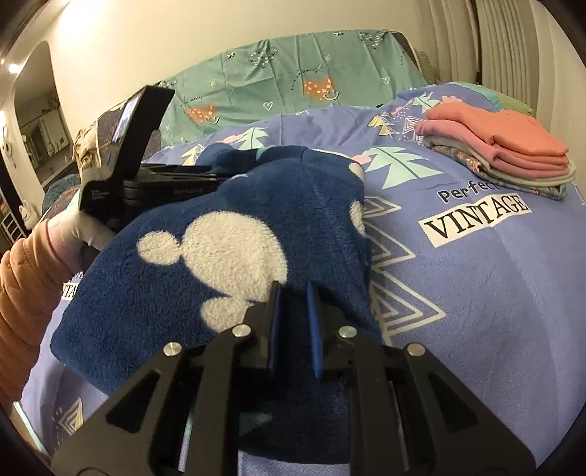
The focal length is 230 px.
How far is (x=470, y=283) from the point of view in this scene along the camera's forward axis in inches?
5.41

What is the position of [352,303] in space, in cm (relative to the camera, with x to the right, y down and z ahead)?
(2.9, 3.6, 10.6)

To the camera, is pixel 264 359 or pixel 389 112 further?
pixel 389 112

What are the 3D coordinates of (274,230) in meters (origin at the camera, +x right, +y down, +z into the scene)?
(-0.011, -0.001, 0.130)

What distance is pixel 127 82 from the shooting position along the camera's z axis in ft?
2.984

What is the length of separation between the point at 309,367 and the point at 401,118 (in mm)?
700

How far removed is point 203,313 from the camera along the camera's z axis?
97 mm

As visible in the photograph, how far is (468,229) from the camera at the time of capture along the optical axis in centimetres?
16.8

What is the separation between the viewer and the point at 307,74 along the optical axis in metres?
0.890

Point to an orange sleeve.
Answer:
[18, 300]

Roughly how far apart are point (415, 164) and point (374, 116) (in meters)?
0.475

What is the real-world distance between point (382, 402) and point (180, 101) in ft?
4.353

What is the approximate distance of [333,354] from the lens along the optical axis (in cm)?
6.9

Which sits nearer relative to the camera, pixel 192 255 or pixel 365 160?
pixel 192 255

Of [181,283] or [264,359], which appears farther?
[181,283]

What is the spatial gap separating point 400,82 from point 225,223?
1.123 metres

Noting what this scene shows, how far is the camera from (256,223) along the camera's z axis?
13.3cm

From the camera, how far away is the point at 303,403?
7.6 centimetres
